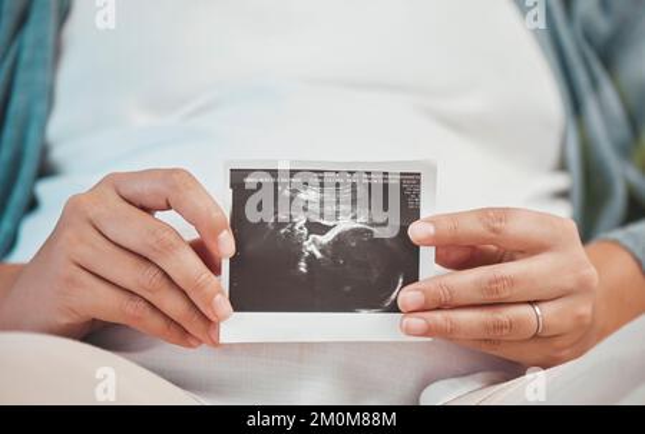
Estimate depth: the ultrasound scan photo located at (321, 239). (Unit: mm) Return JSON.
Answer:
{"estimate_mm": 563}
